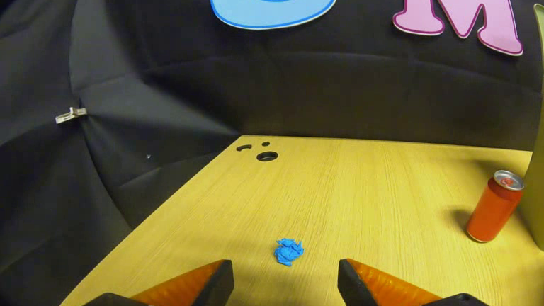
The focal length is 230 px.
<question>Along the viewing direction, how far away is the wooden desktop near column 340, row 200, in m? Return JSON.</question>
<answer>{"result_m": 0.365}</answer>
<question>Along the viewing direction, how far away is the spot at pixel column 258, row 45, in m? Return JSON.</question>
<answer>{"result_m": 0.482}</answer>
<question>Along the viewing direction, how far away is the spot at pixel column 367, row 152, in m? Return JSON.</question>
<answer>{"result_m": 0.505}</answer>
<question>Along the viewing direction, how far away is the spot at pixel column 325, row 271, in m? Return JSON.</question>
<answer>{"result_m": 0.237}</answer>
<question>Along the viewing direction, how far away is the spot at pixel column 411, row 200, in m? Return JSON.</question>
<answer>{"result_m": 0.331}</answer>
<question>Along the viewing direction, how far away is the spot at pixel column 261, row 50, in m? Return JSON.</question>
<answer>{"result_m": 0.489}</answer>
